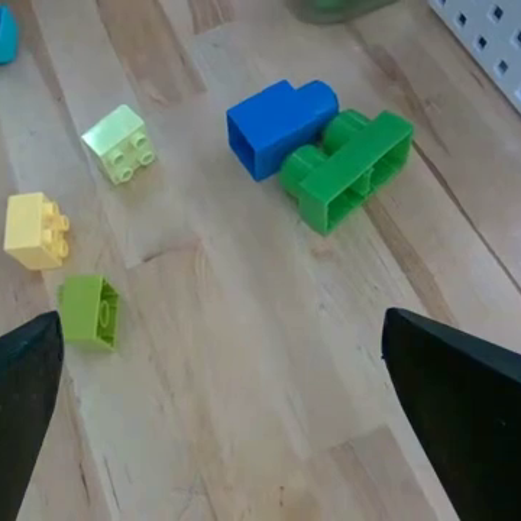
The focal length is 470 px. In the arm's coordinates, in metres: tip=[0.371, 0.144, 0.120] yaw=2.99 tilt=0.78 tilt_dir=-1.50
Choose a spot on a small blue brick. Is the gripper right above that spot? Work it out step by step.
Small blue brick: at (277, 120)
Spot straight below the gripper: (270, 398)
Error right in the image ≈ 0.014 m
Error up in the image ≈ 0.137 m
Image right, in the arm's axes = (cos(yaw), sin(yaw)) = (cos(2.99), sin(2.99)) = (-0.989, 0.151)
Image up, in the arm's axes = (-sin(yaw), cos(yaw)) = (-0.151, -0.989)
Move = error right × image right + error up × image up = 0.014 × (-0.989, 0.151) + 0.137 × (-0.151, -0.989) = (-0.035, -0.133) m
Goal = tip + move = (0.371, 0.144) + (-0.035, -0.133) = (0.336, 0.011) m
Distance to move = √((-0.035)² + (-0.133)²) = 0.138 m
Lined up (within 0.02 m)? 0.138 ≥ 0.02, so no
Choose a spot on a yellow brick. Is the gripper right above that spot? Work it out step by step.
Yellow brick: at (36, 222)
Spot straight below the gripper: (270, 398)
Error right in the image ≈ -0.112 m
Error up in the image ≈ 0.086 m
Image right, in the arm's axes = (cos(yaw), sin(yaw)) = (cos(2.99), sin(2.99)) = (-0.989, 0.151)
Image up, in the arm's axes = (-sin(yaw), cos(yaw)) = (-0.151, -0.989)
Move = error right × image right + error up × image up = -0.112 × (-0.989, 0.151) + 0.086 × (-0.151, -0.989) = (0.098, -0.102) m
Goal = tip + move = (0.371, 0.144) + (0.098, -0.102) = (0.469, 0.042) m
Distance to move = √(0.098² + (-0.102)²) = 0.141 m
Lined up (within 0.02 m)? 0.141 ≥ 0.02, so no
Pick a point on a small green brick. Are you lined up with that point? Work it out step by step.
Small green brick: at (116, 139)
Spot straight below the gripper: (270, 398)
Error right in the image ≈ -0.073 m
Error up in the image ≈ 0.133 m
Image right, in the arm's axes = (cos(yaw), sin(yaw)) = (cos(2.99), sin(2.99)) = (-0.989, 0.151)
Image up, in the arm's axes = (-sin(yaw), cos(yaw)) = (-0.151, -0.989)
Move = error right × image right + error up × image up = -0.073 × (-0.989, 0.151) + 0.133 × (-0.151, -0.989) = (0.052, -0.143) m
Goal = tip + move = (0.371, 0.144) + (0.052, -0.143) = (0.423, 0.001) m
Distance to move = √(0.052² + (-0.143)²) = 0.152 m
Lined up (within 0.02 m)? 0.152 ≥ 0.02, so no
